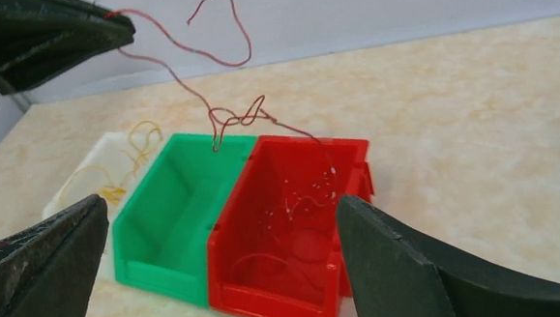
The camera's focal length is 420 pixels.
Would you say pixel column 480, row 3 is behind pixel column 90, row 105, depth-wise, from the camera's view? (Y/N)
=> N
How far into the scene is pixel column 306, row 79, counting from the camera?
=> 65.2 centimetres
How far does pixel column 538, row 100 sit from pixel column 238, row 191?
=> 35.5 centimetres
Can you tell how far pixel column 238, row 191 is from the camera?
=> 41.1 centimetres
